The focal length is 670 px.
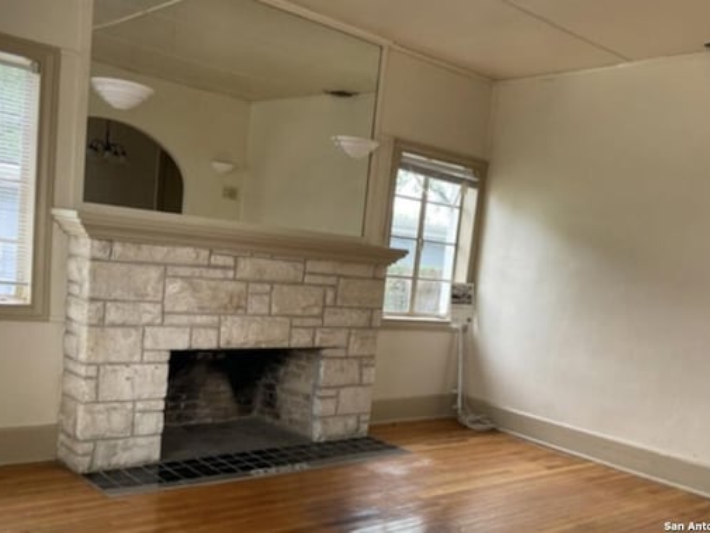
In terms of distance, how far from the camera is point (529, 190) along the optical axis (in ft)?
16.4

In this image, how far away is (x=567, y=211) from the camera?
4717 millimetres

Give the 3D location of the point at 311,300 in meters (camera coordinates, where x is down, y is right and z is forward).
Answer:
(0.21, -0.27, 4.22)

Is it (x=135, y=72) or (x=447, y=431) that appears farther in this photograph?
(x=447, y=431)

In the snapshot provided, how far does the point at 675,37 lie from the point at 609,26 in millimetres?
417

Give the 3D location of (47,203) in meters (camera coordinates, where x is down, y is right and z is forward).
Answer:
(-0.32, -1.54, 3.45)

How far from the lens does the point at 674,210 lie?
4113 mm

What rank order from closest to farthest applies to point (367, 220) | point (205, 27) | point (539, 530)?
point (539, 530), point (205, 27), point (367, 220)

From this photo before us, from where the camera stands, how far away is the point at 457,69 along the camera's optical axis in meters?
5.01

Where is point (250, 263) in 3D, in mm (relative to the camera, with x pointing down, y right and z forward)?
(-16, -600, 3927)

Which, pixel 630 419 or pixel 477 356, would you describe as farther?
pixel 477 356

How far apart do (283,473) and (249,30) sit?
2.56 m

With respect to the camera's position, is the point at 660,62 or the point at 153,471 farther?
the point at 660,62

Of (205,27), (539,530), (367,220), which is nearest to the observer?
(539,530)

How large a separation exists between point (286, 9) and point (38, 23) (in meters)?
1.39

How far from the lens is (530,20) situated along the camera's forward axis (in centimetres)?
382

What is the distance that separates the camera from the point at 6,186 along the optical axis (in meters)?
3.38

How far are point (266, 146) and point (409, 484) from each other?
2147mm

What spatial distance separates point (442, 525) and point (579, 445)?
176 centimetres

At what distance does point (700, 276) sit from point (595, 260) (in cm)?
72

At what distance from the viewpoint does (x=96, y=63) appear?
3.50 meters

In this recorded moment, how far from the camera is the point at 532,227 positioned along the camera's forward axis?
495 cm

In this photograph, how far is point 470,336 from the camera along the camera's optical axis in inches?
209
